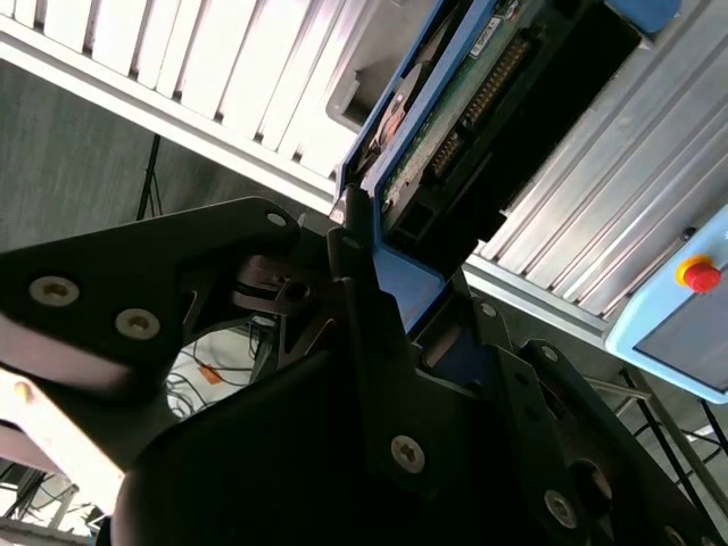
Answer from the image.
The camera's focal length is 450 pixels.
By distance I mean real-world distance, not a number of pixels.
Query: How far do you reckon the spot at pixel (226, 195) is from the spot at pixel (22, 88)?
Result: 0.593 m
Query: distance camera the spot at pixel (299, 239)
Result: 0.116 m
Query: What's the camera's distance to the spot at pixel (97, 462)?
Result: 0.063 m
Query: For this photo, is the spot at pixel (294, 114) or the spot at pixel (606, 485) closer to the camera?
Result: the spot at pixel (606, 485)
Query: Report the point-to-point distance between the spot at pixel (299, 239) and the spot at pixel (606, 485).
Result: 0.089 m
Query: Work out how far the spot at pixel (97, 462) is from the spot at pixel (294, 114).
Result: 0.390 m
